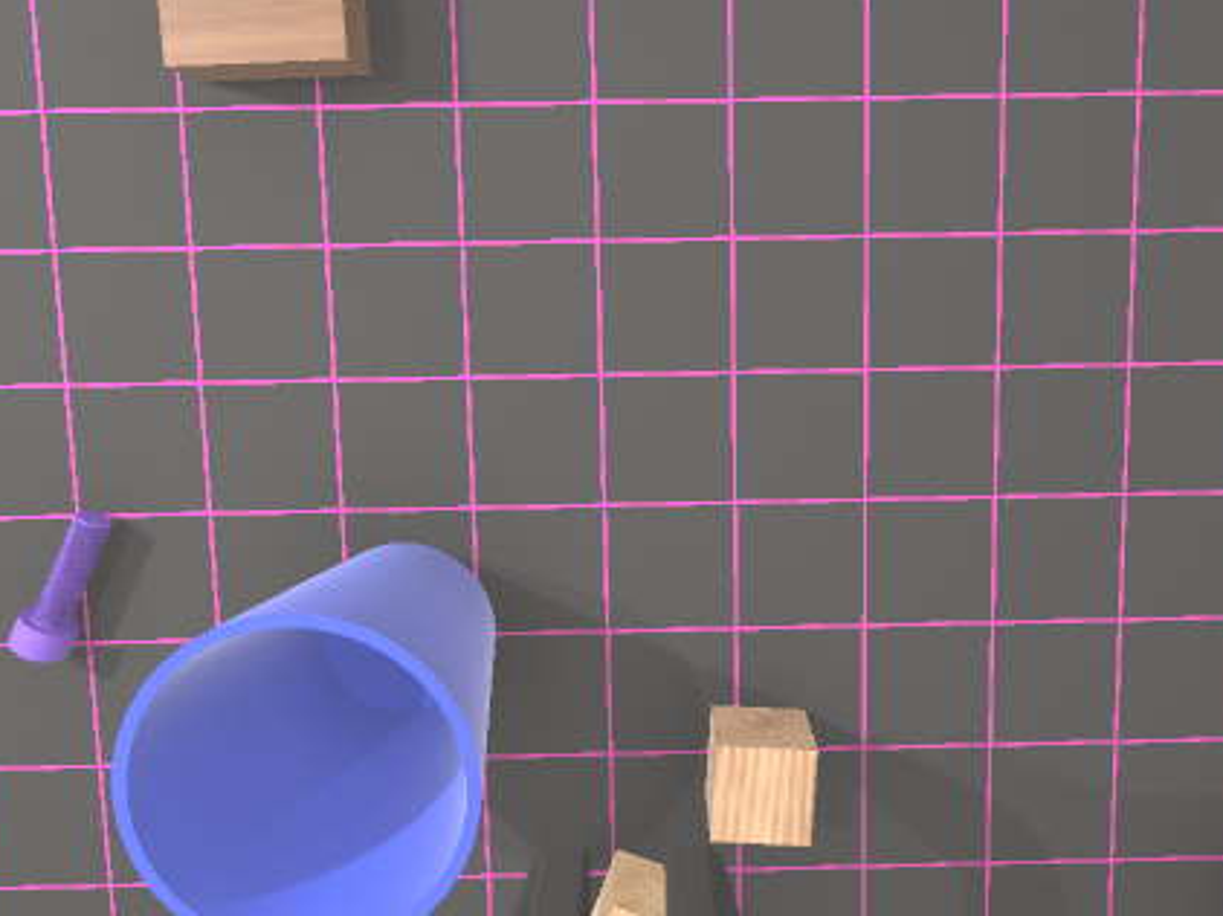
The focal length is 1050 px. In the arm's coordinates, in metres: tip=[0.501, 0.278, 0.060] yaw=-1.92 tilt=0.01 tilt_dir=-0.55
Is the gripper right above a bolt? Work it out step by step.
Bolt: pixel (62, 592)
Going straight down, the gripper lands at: (638, 615)
Offset right in the image ≈ -0.158 m
Offset up in the image ≈ 0.014 m
Image right, in the arm's axes = (cos(yaw), sin(yaw)) = (cos(-1.92), sin(-1.92)) = (-0.342, -0.940)
Image up, in the arm's axes = (-sin(yaw), cos(yaw)) = (0.940, -0.342)
Move = offset right × image right + offset up × image up = -0.158 × (-0.342, -0.940) + 0.014 × (0.940, -0.342) = (0.067, 0.144) m
Goal = tip + move = (0.501, 0.278) + (0.067, 0.144) = (0.568, 0.422) m
Distance to move = √(0.067² + 0.144²) = 0.159 m
Lined up (within 0.02 m)? 0.159 ≥ 0.02, so no
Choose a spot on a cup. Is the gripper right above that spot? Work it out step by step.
Cup: pixel (317, 746)
Going straight down, the gripper lands at: (638, 615)
Offset right in the image ≈ -0.084 m
Offset up in the image ≈ -0.023 m
Image right, in the arm's axes = (cos(yaw), sin(yaw)) = (cos(-1.92), sin(-1.92)) = (-0.342, -0.940)
Image up, in the arm's axes = (-sin(yaw), cos(yaw)) = (0.940, -0.342)
Move = offset right × image right + offset up × image up = -0.084 × (-0.342, -0.940) + (-0.023) × (0.940, -0.342) = (0.007, 0.087) m
Goal = tip + move = (0.501, 0.278) + (0.007, 0.087) = (0.508, 0.365) m
Distance to move = √(0.007² + 0.087²) = 0.087 m
Lined up (within 0.02 m)? 0.087 ≥ 0.02, so no
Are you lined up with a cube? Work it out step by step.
Cube: pixel (760, 775)
Going straight down, the gripper lands at: (638, 615)
Offset right in the image ≈ 0.033 m
Offset up in the image ≈ -0.036 m
Image right, in the arm's axes = (cos(yaw), sin(yaw)) = (cos(-1.92), sin(-1.92)) = (-0.342, -0.940)
Image up, in the arm's axes = (-sin(yaw), cos(yaw)) = (0.940, -0.342)
Move = offset right × image right + offset up × image up = 0.033 × (-0.342, -0.940) + (-0.036) × (0.940, -0.342) = (-0.045, -0.019) m
Goal = tip + move = (0.501, 0.278) + (-0.045, -0.019) = (0.456, 0.259) m
Distance to move = √((-0.045)² + (-0.019)²) = 0.049 m
Lined up (within 0.02 m)? 0.049 ≥ 0.02, so no
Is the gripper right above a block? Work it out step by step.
Block: pixel (262, 15)
Going straight down, the gripper lands at: (638, 615)
Offset right in the image ≈ -0.091 m
Offset up in the image ≈ 0.164 m
Image right, in the arm's axes = (cos(yaw), sin(yaw)) = (cos(-1.92), sin(-1.92)) = (-0.342, -0.940)
Image up, in the arm's axes = (-sin(yaw), cos(yaw)) = (0.940, -0.342)
Move = offset right × image right + offset up × image up = -0.091 × (-0.342, -0.940) + 0.164 × (0.940, -0.342) = (0.185, 0.029) m
Goal = tip + move = (0.501, 0.278) + (0.185, 0.029) = (0.686, 0.307) m
Distance to move = √(0.185² + 0.029²) = 0.187 m
Lined up (within 0.02 m)? 0.187 ≥ 0.02, so no
